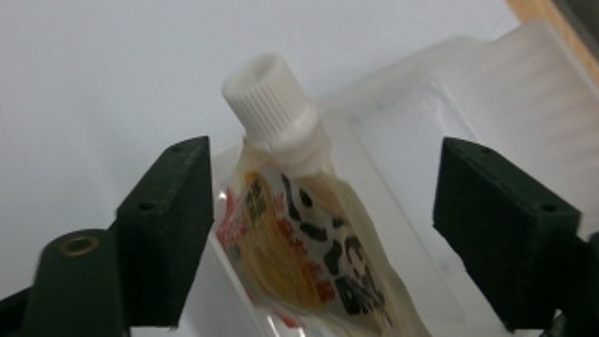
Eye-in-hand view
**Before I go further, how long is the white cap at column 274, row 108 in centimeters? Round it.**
3cm or so.

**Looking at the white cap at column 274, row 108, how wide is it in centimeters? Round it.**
Something like 2cm.

